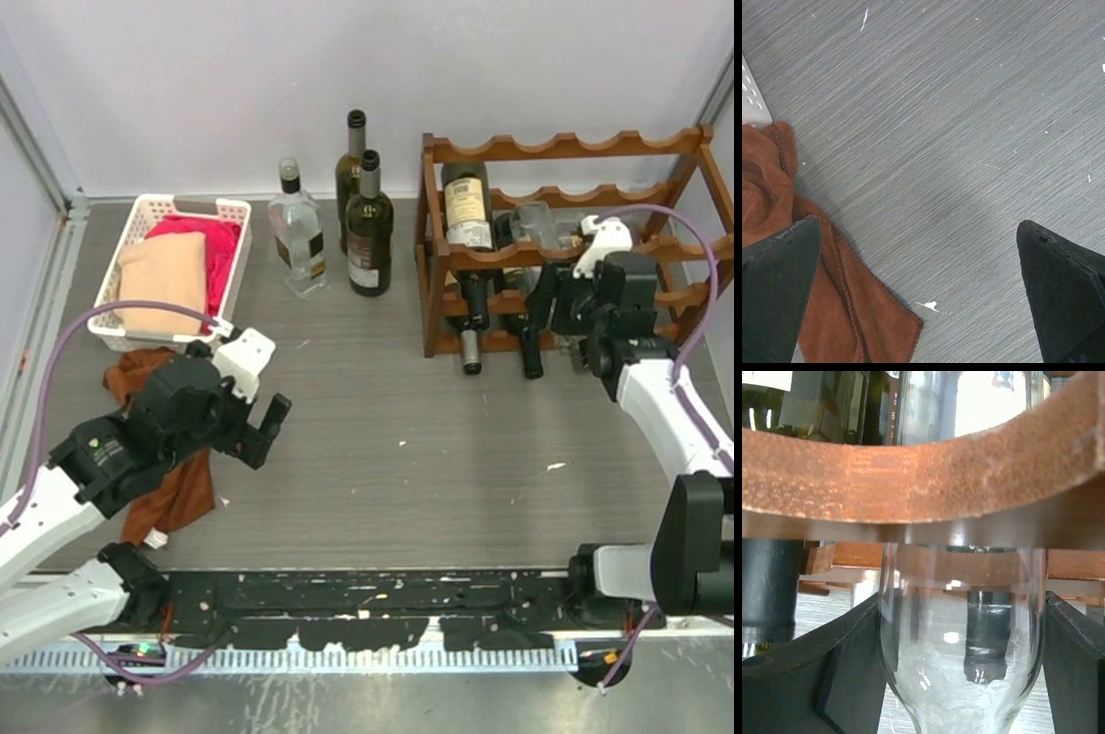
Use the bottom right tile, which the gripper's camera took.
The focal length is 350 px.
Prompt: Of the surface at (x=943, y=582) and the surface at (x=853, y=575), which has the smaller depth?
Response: The surface at (x=943, y=582)

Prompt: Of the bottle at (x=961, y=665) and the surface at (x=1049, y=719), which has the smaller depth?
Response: The bottle at (x=961, y=665)

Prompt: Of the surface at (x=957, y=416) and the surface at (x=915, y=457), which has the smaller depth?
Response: The surface at (x=915, y=457)

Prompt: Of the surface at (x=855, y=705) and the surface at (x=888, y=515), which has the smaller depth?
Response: The surface at (x=888, y=515)

